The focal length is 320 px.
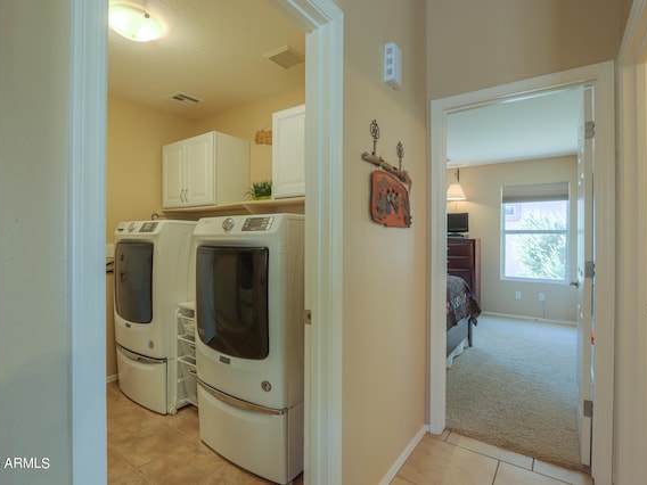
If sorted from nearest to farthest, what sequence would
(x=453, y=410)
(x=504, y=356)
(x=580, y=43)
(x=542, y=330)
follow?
(x=580, y=43) < (x=453, y=410) < (x=504, y=356) < (x=542, y=330)

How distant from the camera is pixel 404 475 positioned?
5.61 feet

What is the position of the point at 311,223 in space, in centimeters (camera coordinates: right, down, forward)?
(-4, -7, 126)

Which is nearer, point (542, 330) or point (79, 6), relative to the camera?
point (79, 6)

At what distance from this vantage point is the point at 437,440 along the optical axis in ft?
6.59

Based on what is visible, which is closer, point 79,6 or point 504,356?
point 79,6

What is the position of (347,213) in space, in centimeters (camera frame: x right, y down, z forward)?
(10, -12, 134)

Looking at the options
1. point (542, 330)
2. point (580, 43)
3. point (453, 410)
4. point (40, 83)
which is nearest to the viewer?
point (40, 83)

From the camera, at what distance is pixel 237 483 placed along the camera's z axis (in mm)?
1677

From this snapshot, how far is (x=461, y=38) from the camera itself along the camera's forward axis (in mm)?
1969

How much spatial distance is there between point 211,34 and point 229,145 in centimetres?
99

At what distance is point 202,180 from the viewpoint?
2.93m

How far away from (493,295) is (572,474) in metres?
3.95

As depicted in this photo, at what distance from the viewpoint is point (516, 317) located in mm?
5075

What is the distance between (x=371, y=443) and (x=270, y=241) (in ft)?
3.52

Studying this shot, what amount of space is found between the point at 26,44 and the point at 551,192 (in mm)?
5857

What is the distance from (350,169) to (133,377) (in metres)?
2.38

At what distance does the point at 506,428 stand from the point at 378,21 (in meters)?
2.54

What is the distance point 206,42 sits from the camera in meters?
2.16

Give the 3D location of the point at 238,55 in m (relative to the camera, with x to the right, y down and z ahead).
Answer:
(-0.60, -1.33, 2.31)

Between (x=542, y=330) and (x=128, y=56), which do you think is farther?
(x=542, y=330)

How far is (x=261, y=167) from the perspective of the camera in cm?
306

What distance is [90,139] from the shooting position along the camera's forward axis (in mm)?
595
